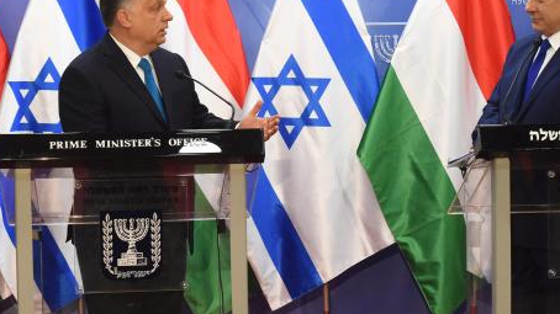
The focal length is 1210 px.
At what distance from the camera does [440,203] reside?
16.4ft

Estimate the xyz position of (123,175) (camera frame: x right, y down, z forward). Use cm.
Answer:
(-40, 5, 316)

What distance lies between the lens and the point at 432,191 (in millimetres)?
4982

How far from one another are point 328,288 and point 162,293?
2205mm

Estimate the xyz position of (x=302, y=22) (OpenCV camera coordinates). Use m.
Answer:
(0.09, -0.55, 4.97)

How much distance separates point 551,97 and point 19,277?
1.70 metres

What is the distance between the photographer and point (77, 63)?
3.82 m

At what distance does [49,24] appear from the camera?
4.85m

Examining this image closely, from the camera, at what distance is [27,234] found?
3192 mm

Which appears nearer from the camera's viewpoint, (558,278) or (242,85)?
(558,278)

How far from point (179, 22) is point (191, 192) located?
1858mm

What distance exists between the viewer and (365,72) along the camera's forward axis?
16.4 feet

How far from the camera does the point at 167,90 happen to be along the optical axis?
422 cm

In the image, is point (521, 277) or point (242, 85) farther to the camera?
point (242, 85)

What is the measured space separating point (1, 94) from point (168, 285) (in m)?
2.06

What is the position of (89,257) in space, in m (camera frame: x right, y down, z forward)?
(-0.48, 0.26, 3.14)

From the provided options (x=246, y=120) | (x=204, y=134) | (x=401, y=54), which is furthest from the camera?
(x=401, y=54)

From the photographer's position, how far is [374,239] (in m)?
5.08

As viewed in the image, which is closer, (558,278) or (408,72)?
(558,278)

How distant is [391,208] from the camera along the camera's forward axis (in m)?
4.99

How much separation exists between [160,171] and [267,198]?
1.87 metres

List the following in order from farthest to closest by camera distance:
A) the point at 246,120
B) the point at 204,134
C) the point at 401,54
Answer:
1. the point at 401,54
2. the point at 246,120
3. the point at 204,134

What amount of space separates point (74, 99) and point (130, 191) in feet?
2.31
